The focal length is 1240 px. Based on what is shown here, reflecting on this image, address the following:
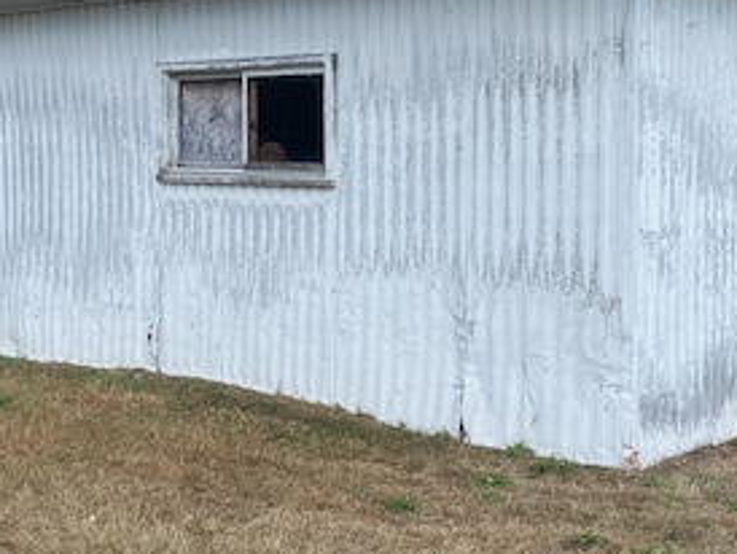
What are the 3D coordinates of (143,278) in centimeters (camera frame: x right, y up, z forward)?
(-142, -1, 779)

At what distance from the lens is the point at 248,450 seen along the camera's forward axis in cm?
606

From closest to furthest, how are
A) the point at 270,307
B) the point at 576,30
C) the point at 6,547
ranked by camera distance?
the point at 6,547
the point at 576,30
the point at 270,307

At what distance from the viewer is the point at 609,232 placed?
5.79 m

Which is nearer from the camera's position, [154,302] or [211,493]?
[211,493]

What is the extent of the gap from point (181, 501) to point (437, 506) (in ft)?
3.53

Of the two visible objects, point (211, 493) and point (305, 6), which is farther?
point (305, 6)

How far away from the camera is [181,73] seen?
24.3ft

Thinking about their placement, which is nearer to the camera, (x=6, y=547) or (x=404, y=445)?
(x=6, y=547)

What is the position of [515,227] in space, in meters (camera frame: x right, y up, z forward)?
(0.70, 0.24, 6.10)

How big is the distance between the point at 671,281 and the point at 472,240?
97cm

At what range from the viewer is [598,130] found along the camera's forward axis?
18.9ft

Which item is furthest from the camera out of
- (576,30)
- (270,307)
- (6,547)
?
(270,307)

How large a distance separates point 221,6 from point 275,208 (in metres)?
1.22

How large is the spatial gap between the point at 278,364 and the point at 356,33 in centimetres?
195

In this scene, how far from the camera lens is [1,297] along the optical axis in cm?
864

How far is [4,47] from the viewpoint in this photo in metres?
8.34

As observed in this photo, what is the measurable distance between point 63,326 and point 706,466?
432cm

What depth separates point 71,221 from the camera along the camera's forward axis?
320 inches

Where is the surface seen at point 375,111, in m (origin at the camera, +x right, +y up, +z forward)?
(0.03, 0.87, 6.54)

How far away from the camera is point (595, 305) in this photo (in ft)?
19.3

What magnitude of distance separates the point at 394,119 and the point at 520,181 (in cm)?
81

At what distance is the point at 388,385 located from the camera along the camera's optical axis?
6.68 m
